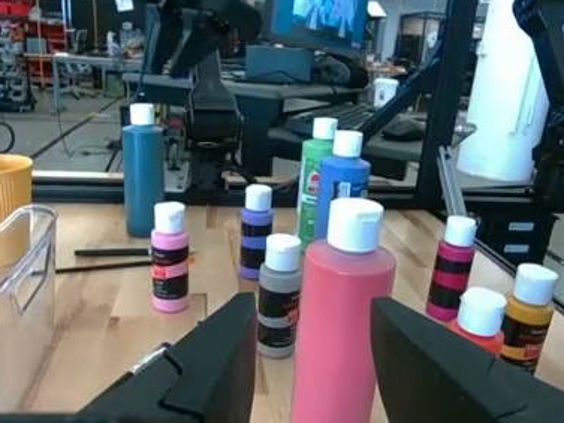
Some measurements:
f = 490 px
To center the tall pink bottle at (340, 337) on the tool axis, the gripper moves 28 mm right and 91 mm down.
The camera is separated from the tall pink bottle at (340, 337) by 267 mm.
